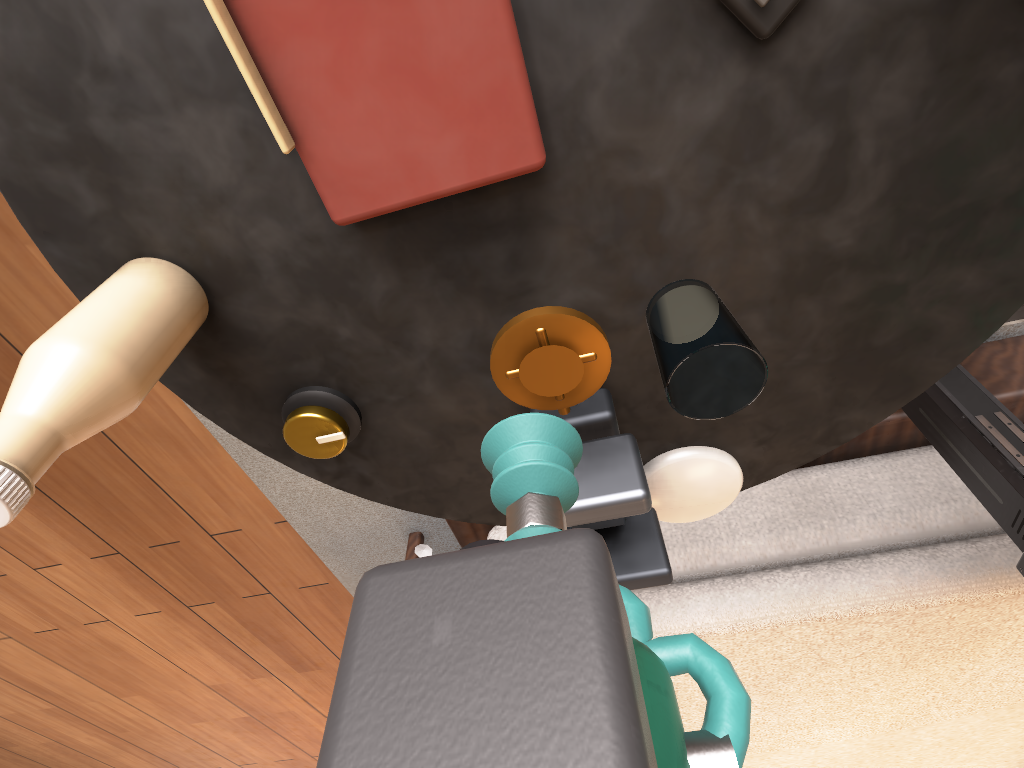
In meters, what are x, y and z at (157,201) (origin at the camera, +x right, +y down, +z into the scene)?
(-0.264, -0.136, 0.408)

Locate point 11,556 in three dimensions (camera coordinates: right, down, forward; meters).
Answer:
(-1.884, 0.649, 2.065)

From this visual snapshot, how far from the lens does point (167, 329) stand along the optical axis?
1.321 feet

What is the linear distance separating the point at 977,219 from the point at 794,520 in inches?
41.29

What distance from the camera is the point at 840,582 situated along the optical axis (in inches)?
47.32

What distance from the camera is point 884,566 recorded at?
120.0cm

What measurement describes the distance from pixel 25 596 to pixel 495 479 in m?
3.026

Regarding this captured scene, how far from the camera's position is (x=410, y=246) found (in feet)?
1.419

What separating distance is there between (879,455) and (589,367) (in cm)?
134.7

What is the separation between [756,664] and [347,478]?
47.93 inches

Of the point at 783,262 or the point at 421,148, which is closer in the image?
the point at 421,148

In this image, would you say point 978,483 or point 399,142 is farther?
point 978,483

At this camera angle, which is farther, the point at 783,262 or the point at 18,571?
the point at 18,571

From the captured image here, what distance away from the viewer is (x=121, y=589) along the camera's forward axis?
7.271 feet

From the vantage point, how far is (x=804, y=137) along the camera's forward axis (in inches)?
15.12

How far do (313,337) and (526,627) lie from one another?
0.469 meters

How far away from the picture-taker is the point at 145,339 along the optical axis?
15.01 inches

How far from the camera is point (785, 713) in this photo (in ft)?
5.033

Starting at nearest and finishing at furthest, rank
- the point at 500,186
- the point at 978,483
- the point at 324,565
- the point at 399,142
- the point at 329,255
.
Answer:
the point at 399,142 < the point at 500,186 < the point at 329,255 < the point at 978,483 < the point at 324,565

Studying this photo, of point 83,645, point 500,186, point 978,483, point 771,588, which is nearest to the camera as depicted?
point 500,186

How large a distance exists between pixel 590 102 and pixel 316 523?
1853mm

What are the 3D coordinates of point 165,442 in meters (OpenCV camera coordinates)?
(-1.070, 0.181, 1.694)

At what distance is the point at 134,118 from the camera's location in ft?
1.221
